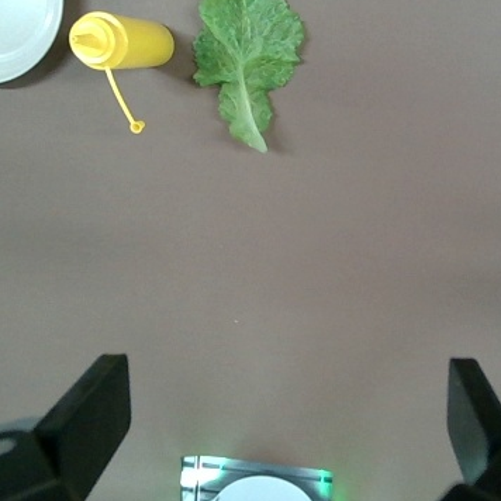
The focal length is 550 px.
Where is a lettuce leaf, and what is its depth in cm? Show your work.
Pixel: (245, 59)
Edges: (194, 45), (288, 80)
Span in the image = √((288 - 194)² + (80 - 45)²) = 100 px
Actual span ≈ 10.8 cm
Depth = focal length · actual span / span in the image = 550 · 10.8 / 100 = 59.4 cm
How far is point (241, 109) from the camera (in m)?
0.575
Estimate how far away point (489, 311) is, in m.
0.646
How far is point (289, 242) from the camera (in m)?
0.636
